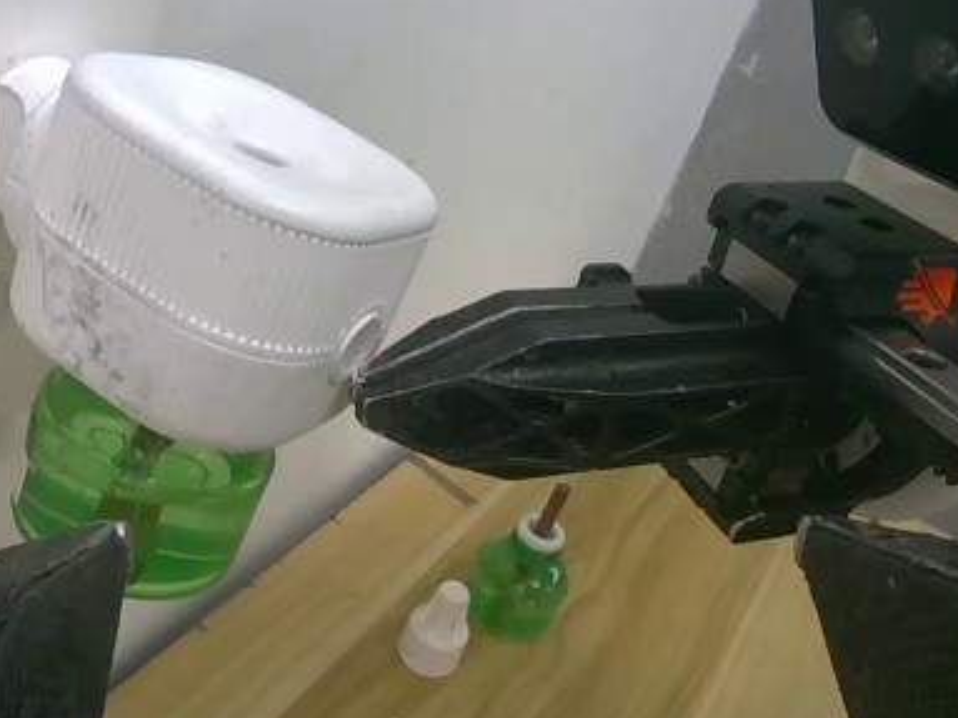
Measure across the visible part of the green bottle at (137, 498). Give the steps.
Real span: about 3.7 cm
Endpoints: (28, 457), (243, 539)
Span in the image = sqrt((243 - 28)^2 + (539 - 457)^2) = 230 px
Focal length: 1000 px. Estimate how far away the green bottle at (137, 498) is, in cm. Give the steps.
Depth = focal length * real span / span in the image = 1000 * 3.7 / 230 = 16.1 cm
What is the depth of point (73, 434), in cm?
15.1
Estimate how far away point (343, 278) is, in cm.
12.7
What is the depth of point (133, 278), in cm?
12.8
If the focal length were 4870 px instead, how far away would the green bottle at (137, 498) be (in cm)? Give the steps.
Depth = focal length * real span / span in the image = 4870 * 3.7 / 230 = 78.3 cm
